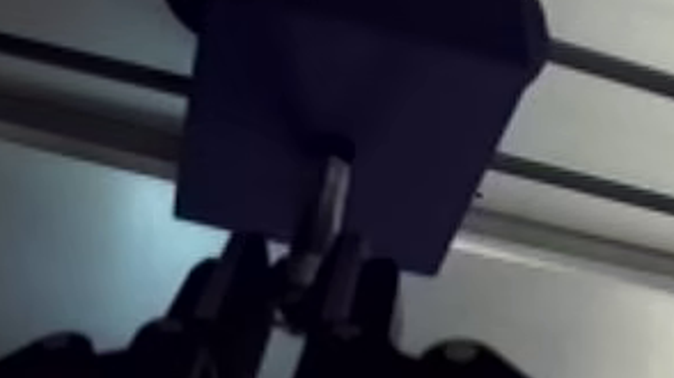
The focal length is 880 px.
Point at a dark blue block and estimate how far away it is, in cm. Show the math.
Position in the image: (356, 1)
Edges: (200, 35), (515, 107)
Size in pixels = √((515 - 200)² + (107 - 35)²) = 323 px
True size ≈ 7.4 cm
Distance from the camera = focal length × true size / size in pixels = 880 × 7.4 / 323 = 20.2 cm
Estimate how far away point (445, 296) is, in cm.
34.3
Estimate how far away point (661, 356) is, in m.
0.371
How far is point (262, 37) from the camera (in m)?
0.190
